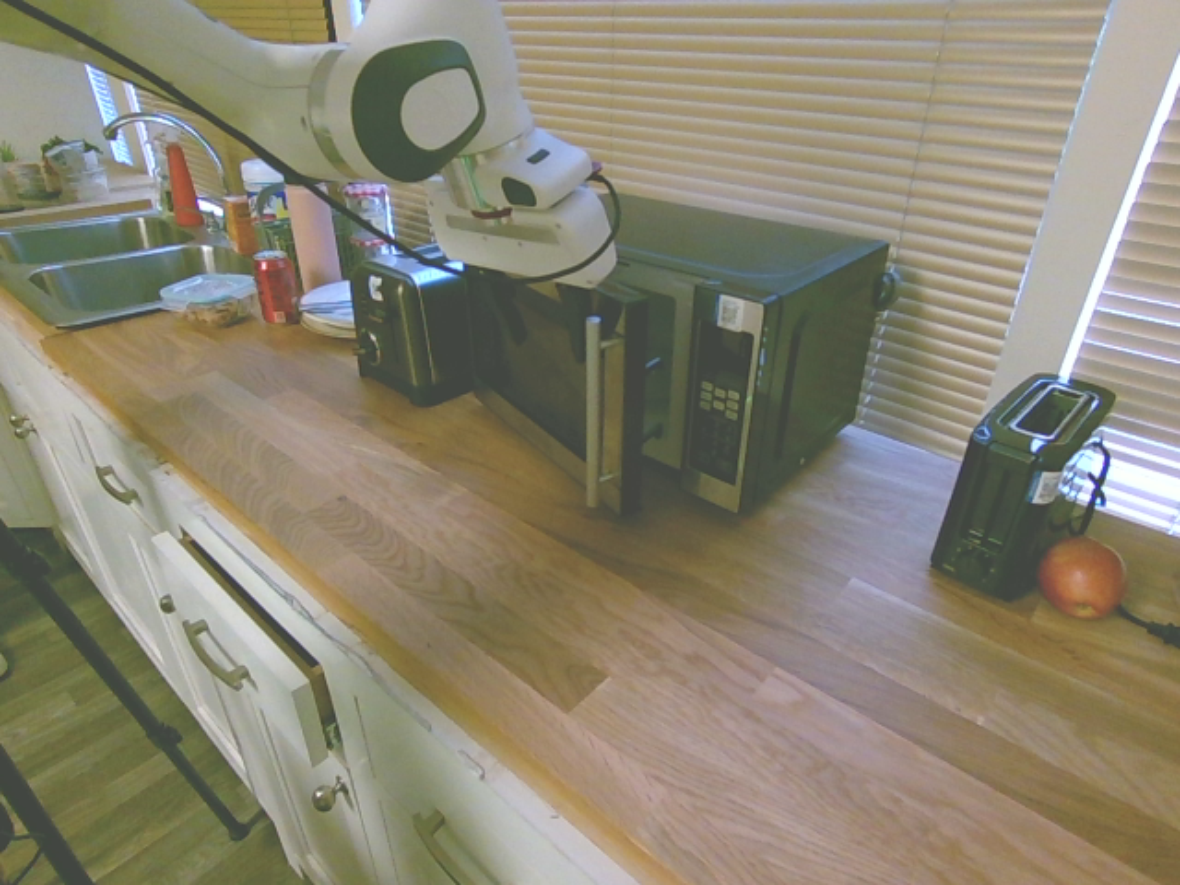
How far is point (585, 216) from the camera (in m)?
0.58
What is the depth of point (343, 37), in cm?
49.3
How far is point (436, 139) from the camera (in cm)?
49.5
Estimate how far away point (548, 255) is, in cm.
61.7
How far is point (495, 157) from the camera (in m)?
0.57
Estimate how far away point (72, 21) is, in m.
0.35
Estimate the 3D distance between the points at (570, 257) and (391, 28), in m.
0.21
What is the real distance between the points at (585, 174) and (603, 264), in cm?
7.2
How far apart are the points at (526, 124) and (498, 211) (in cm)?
7.2
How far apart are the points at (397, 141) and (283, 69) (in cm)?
10.8
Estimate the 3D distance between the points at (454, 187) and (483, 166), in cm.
3.7
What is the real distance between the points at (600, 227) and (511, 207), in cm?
7.4
